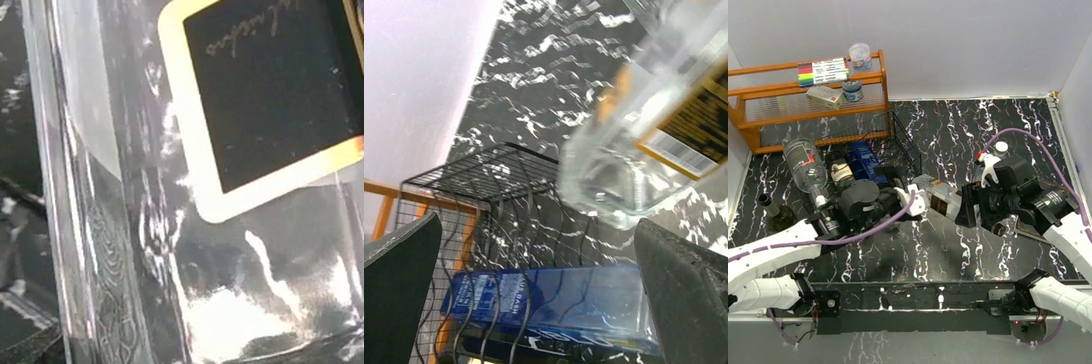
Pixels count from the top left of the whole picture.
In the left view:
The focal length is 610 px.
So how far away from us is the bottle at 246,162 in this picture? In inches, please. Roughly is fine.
4 in.
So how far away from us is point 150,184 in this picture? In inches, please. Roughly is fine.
5 in.
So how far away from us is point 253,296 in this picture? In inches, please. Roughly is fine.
4 in.
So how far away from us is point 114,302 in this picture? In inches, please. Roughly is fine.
5 in.
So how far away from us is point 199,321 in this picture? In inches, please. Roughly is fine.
4 in.
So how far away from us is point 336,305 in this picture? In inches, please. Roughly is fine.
4 in.
